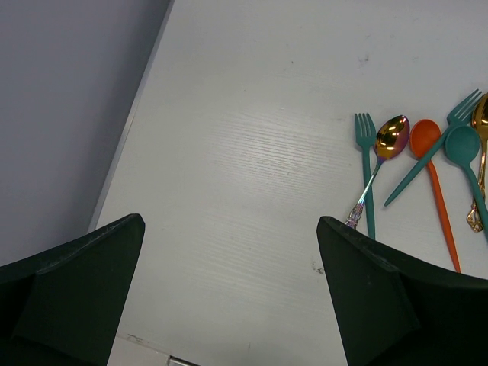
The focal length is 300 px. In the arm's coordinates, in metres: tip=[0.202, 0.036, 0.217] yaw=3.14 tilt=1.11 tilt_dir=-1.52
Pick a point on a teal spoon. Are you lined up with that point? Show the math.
Teal spoon: at (463, 142)
Going straight down, the gripper lands at: (257, 241)
Gap right in the image ≈ 0.236 m
Gap up in the image ≈ 0.108 m
Image right, in the arm's axes = (cos(yaw), sin(yaw)) = (cos(3.14), sin(3.14)) = (-1.000, 0.002)
Image up, in the arm's axes = (-sin(yaw), cos(yaw)) = (-0.002, -1.000)
Move = gap right × image right + gap up × image up = 0.236 × (-1.000, 0.002) + 0.108 × (-0.002, -1.000) = (-0.236, -0.108) m
Target = tip + move = (0.202, 0.036) + (-0.236, -0.108) = (-0.034, -0.072) m
Distance to move = √((-0.236)² + (-0.108)²) = 0.260 m
Lined up (within 0.02 m)? 0.260 ≥ 0.02, so no
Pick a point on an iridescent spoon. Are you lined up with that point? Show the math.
Iridescent spoon: at (392, 136)
Going straight down, the gripper lands at: (257, 241)
Gap right in the image ≈ 0.155 m
Gap up in the image ≈ 0.114 m
Image right, in the arm's axes = (cos(yaw), sin(yaw)) = (cos(3.14), sin(3.14)) = (-1.000, 0.002)
Image up, in the arm's axes = (-sin(yaw), cos(yaw)) = (-0.002, -1.000)
Move = gap right × image right + gap up × image up = 0.155 × (-1.000, 0.002) + 0.114 × (-0.002, -1.000) = (-0.155, -0.114) m
Target = tip + move = (0.202, 0.036) + (-0.155, -0.114) = (0.047, -0.078) m
Distance to move = √((-0.155)² + (-0.114)²) = 0.192 m
Lined up (within 0.02 m)? 0.192 ≥ 0.02, so no
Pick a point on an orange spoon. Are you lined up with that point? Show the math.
Orange spoon: at (425, 133)
Going straight down, the gripper lands at: (257, 241)
Gap right in the image ≈ 0.195 m
Gap up in the image ≈ 0.120 m
Image right, in the arm's axes = (cos(yaw), sin(yaw)) = (cos(3.14), sin(3.14)) = (-1.000, 0.002)
Image up, in the arm's axes = (-sin(yaw), cos(yaw)) = (-0.002, -1.000)
Move = gap right × image right + gap up × image up = 0.195 × (-1.000, 0.002) + 0.120 × (-0.002, -1.000) = (-0.195, -0.120) m
Target = tip + move = (0.202, 0.036) + (-0.195, -0.120) = (0.007, -0.084) m
Distance to move = √((-0.195)² + (-0.120)²) = 0.229 m
Lined up (within 0.02 m)? 0.229 ≥ 0.02, so no
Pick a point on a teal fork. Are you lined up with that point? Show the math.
Teal fork: at (460, 116)
Going straight down, the gripper lands at: (257, 241)
Gap right in the image ≈ 0.241 m
Gap up in the image ≈ 0.143 m
Image right, in the arm's axes = (cos(yaw), sin(yaw)) = (cos(3.14), sin(3.14)) = (-1.000, 0.002)
Image up, in the arm's axes = (-sin(yaw), cos(yaw)) = (-0.002, -1.000)
Move = gap right × image right + gap up × image up = 0.241 × (-1.000, 0.002) + 0.143 × (-0.002, -1.000) = (-0.241, -0.143) m
Target = tip + move = (0.202, 0.036) + (-0.241, -0.143) = (-0.039, -0.107) m
Distance to move = √((-0.241)² + (-0.143)²) = 0.280 m
Lined up (within 0.02 m)? 0.280 ≥ 0.02, so no
